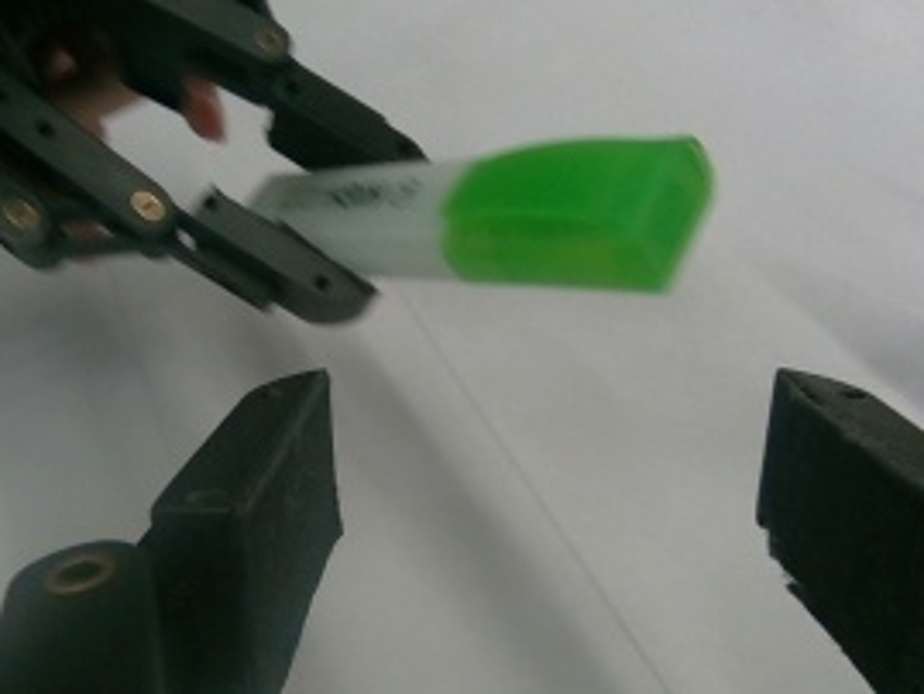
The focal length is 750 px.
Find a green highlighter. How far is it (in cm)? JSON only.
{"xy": [571, 214], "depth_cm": 10.8}
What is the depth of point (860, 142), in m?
0.274
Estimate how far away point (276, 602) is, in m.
0.079
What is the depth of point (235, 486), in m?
0.074
